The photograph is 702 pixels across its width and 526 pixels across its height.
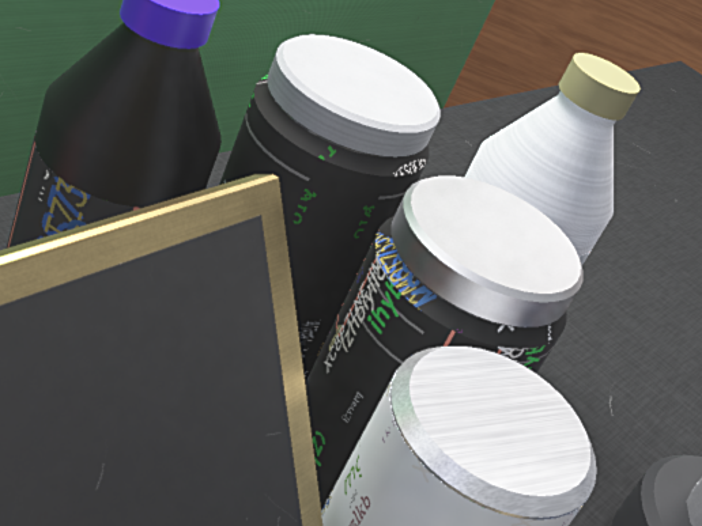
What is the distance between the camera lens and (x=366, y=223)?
0.403 m

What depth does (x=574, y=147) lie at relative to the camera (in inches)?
16.25

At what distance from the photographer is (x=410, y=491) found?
0.941 feet

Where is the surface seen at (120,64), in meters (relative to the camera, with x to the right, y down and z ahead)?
(-0.076, -0.065, 0.343)

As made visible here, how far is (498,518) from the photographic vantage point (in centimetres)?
27.8

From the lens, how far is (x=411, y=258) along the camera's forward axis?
13.27 inches

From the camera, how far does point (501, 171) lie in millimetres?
422

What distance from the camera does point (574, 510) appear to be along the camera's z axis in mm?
289

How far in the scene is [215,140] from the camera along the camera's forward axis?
37.0 centimetres

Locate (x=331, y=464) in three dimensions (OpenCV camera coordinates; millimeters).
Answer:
(-7, 72, 377)

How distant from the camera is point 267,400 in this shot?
27.6cm

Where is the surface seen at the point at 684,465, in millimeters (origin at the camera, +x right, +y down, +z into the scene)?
(152, 92, 467)
